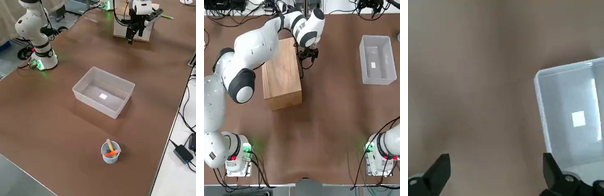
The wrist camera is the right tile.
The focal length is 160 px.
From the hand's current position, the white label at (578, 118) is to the right.
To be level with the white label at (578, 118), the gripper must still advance 31.8cm.
